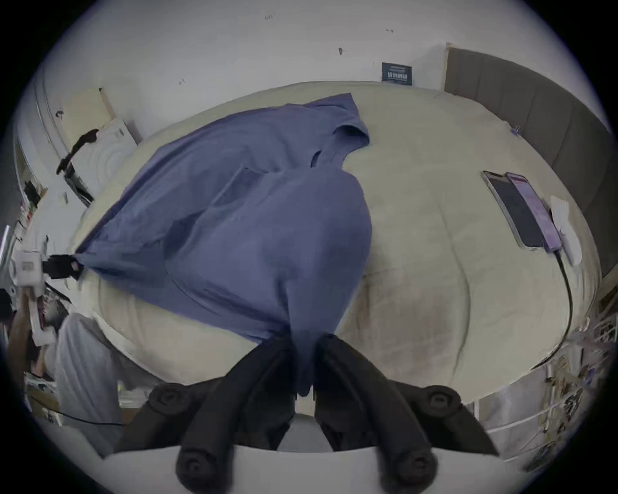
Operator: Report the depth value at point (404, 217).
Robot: 6.9 inches
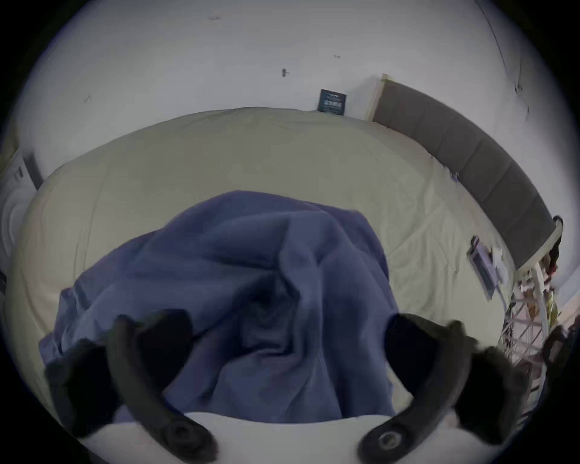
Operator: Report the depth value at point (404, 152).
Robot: 19.7 inches
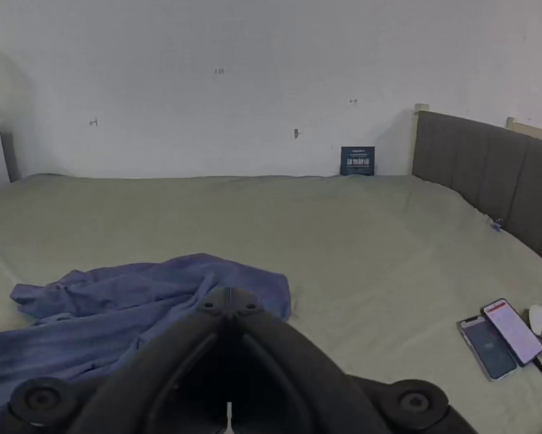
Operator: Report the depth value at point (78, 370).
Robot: 10.5 inches
